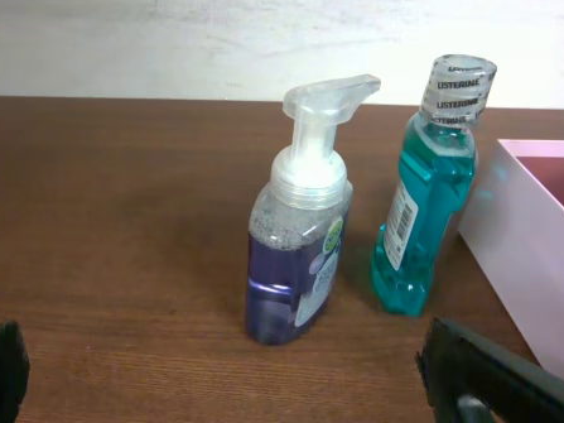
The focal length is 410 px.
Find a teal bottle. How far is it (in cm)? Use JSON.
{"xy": [438, 150], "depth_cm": 23.3}
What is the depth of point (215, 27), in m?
0.565
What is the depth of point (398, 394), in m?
0.243
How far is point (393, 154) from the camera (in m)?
0.478
